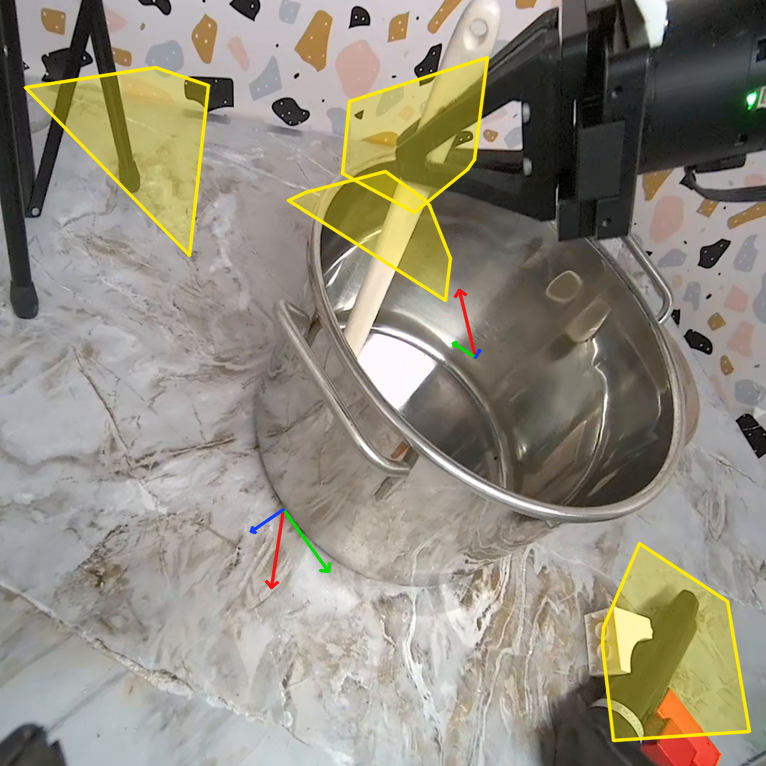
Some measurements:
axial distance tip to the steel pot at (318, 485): 0.229 m
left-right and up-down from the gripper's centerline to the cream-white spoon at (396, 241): 0.048 m right / 0.059 m up
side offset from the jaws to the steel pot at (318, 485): 0.004 m right
